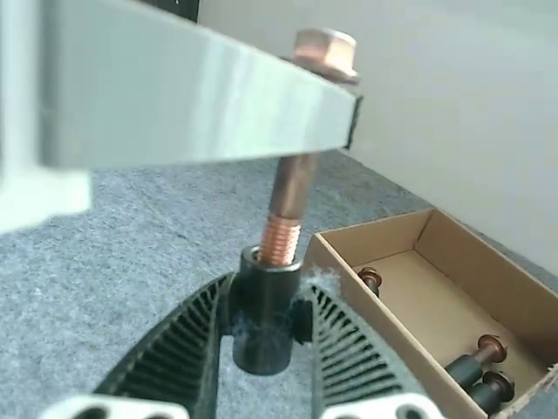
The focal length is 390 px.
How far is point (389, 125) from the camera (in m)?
0.512
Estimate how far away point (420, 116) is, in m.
0.481
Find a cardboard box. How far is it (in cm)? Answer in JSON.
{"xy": [450, 290], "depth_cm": 35.8}
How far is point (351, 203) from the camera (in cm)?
45.8
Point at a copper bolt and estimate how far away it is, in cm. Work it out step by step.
Position in the image: (491, 351)
Endpoints: (478, 349), (506, 349)
Apparent span = 506 − 478 = 28 px
Real span ≈ 2.0 cm
Distance = focal length × real span / apparent span = 390 × 2.0 / 28 = 27.9 cm
